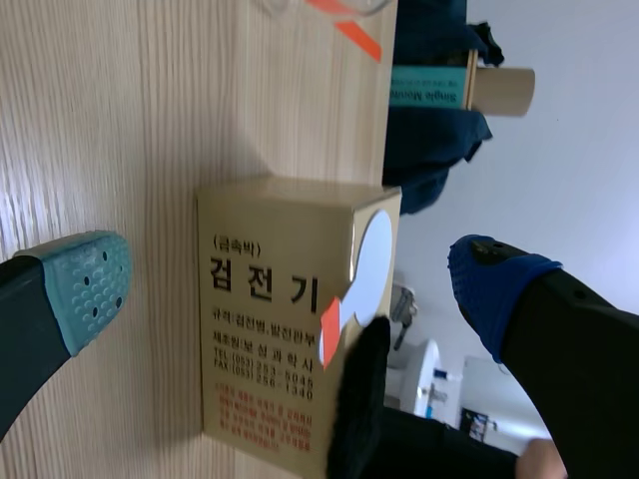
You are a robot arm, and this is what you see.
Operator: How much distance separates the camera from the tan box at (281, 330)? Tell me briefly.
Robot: Approximately 229 millimetres.
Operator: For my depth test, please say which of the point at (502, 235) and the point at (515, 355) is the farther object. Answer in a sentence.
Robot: The point at (502, 235) is the farther one.
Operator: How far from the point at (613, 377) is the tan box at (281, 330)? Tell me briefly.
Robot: 184 millimetres or so.
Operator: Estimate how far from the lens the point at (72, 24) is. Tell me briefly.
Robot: Approximately 159 millimetres.
